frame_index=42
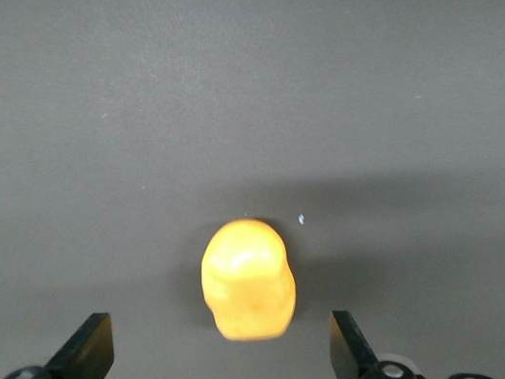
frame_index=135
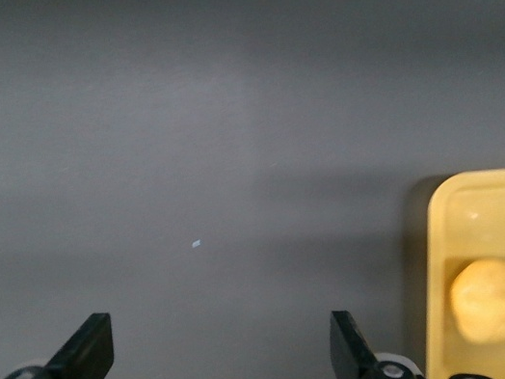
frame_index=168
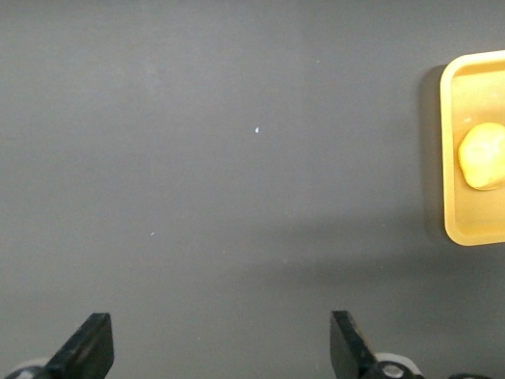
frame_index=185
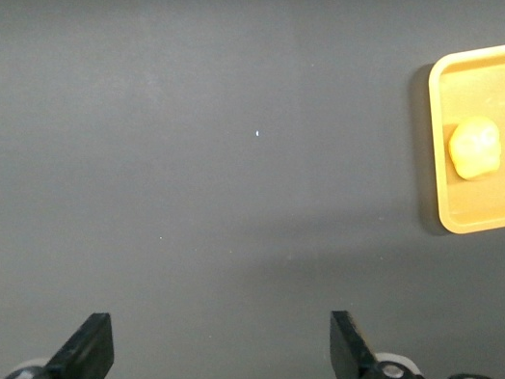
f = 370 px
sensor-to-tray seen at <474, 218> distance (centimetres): 57
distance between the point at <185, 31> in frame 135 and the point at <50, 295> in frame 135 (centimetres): 33
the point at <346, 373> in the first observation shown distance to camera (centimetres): 13
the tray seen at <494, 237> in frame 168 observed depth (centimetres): 53
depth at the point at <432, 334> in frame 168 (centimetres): 56
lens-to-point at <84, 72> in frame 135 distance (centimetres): 39
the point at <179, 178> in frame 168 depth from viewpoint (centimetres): 53
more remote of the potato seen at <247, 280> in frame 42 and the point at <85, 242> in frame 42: point at <85, 242> in frame 42
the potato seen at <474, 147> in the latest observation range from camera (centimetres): 52
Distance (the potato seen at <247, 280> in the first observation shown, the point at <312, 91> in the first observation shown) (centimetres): 14
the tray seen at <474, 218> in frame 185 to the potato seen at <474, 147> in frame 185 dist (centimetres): 12
